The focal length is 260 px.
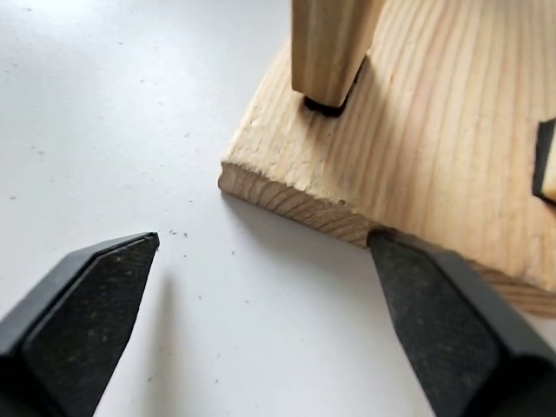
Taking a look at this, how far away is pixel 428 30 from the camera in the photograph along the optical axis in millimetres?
127

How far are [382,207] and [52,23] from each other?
0.651 ft

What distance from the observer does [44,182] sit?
11.3 centimetres

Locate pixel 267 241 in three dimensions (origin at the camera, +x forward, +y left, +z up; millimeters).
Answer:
(114, 3, -8)

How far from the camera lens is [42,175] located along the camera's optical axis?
11.4 cm

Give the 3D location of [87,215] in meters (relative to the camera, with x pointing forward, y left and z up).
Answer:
(0.111, 0.078, 0.004)

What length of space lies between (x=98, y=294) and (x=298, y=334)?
70 millimetres

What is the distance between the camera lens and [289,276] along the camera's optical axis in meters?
0.11

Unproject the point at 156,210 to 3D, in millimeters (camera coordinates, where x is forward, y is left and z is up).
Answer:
(115, 50, 6)

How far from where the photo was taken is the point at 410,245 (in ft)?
0.24

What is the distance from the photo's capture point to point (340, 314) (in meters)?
0.11

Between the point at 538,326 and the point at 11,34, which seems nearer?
the point at 538,326

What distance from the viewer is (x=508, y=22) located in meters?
0.14

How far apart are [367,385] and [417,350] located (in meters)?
0.04

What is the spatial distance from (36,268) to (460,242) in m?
0.16

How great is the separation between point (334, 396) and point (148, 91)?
0.16m

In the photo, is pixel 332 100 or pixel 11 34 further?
pixel 11 34

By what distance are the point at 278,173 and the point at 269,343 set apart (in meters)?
0.07

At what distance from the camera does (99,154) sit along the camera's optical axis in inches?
4.72

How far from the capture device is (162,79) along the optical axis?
13.7 centimetres
